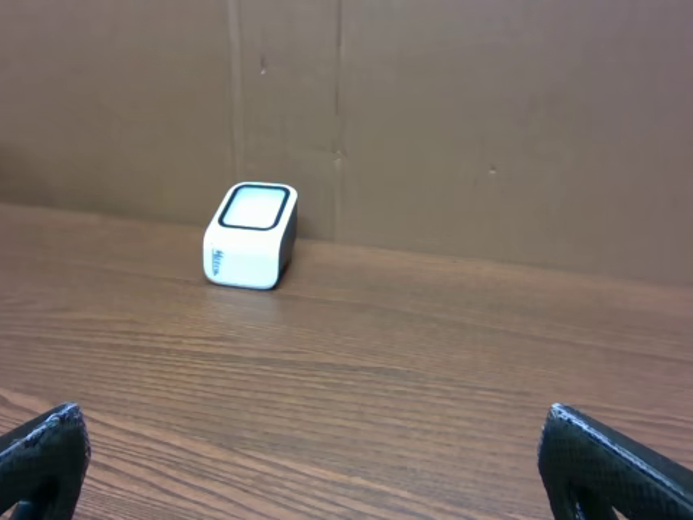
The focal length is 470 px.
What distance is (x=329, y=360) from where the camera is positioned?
1.362 ft

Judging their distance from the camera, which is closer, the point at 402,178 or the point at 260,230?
the point at 260,230

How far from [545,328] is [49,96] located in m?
0.763

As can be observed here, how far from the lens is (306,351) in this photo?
1.400ft

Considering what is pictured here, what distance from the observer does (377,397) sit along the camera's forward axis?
1.232 ft

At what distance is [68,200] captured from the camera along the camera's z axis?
762 millimetres

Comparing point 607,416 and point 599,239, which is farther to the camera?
point 599,239

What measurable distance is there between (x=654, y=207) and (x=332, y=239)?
38.6cm

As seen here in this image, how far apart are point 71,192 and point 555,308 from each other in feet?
2.441

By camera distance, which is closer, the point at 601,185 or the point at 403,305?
the point at 403,305

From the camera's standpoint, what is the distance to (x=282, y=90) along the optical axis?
1.960 feet

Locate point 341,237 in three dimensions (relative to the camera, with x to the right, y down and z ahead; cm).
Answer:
(-0.8, -3.2, 66.1)

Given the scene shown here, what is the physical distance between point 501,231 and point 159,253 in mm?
443

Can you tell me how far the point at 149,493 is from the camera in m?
0.284

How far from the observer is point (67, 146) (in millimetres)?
720

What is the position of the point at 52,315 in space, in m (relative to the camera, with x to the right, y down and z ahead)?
(-0.303, 0.057, 0.459)

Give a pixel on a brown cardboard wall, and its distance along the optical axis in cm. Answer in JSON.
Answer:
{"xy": [429, 114], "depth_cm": 57.0}

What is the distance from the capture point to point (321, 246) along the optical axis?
64.3 cm
